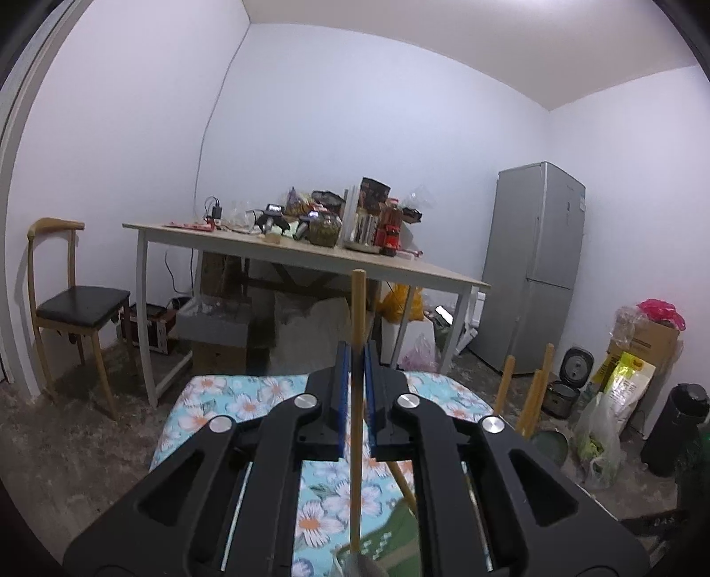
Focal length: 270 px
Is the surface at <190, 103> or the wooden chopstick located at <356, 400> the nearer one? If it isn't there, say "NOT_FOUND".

That's the wooden chopstick located at <356, 400>.

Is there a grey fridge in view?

yes

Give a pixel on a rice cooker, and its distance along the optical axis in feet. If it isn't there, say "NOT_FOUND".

<577, 364>, 4 ft

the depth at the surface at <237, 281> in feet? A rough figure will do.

Roughly 5 ft from the viewpoint.

